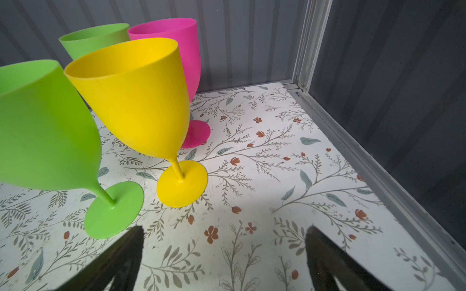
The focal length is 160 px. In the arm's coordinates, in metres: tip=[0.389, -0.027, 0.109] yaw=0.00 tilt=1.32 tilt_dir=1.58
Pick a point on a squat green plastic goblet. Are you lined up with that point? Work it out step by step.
Squat green plastic goblet: at (51, 148)
Going straight down, the gripper lands at: (229, 278)
Offset right in the image ~ -0.125 m
Offset up in the image ~ 0.052 m
Image right, in the arm's axes = (cos(yaw), sin(yaw)) = (cos(0.00), sin(0.00)) = (1.000, 0.000)
Image up, in the arm's axes = (-sin(yaw), cos(yaw)) = (0.000, 1.000)
Move = offset right * image right + offset up * image up = -0.125 * (1.000, 0.000) + 0.052 * (0.000, 1.000) = (-0.125, 0.052) m
New position = tip + move = (0.389, -0.027) + (-0.125, 0.052) = (0.264, 0.025) m
Distance to move = sqrt((-0.125)**2 + 0.052**2) = 0.135 m
Lined up (within 0.02 m)? 0.135 >= 0.02, so no
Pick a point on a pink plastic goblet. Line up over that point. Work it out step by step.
Pink plastic goblet: at (187, 28)
Going straight down, the gripper lands at: (229, 278)
Offset right in the image ~ -0.035 m
Offset up in the image ~ 0.180 m
Image right, in the arm's axes = (cos(yaw), sin(yaw)) = (cos(0.00), sin(0.00)) = (1.000, 0.000)
Image up, in the arm's axes = (-sin(yaw), cos(yaw)) = (0.000, 1.000)
Move = offset right * image right + offset up * image up = -0.035 * (1.000, 0.000) + 0.180 * (0.000, 1.000) = (-0.035, 0.180) m
New position = tip + move = (0.389, -0.027) + (-0.035, 0.180) = (0.354, 0.153) m
Distance to move = sqrt((-0.035)**2 + 0.180**2) = 0.183 m
Already lined up (within 0.02 m)? 0.183 >= 0.02, so no
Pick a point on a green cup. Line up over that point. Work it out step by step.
Green cup: at (83, 41)
Going straight down, the gripper lands at: (229, 278)
Offset right in the image ~ -0.155 m
Offset up in the image ~ 0.177 m
Image right, in the arm's axes = (cos(yaw), sin(yaw)) = (cos(0.00), sin(0.00)) = (1.000, 0.000)
Image up, in the arm's axes = (-sin(yaw), cos(yaw)) = (0.000, 1.000)
Move = offset right * image right + offset up * image up = -0.155 * (1.000, 0.000) + 0.177 * (0.000, 1.000) = (-0.155, 0.177) m
New position = tip + move = (0.389, -0.027) + (-0.155, 0.177) = (0.234, 0.150) m
Distance to move = sqrt((-0.155)**2 + 0.177**2) = 0.235 m
Already lined up (within 0.02 m)? 0.235 >= 0.02, so no
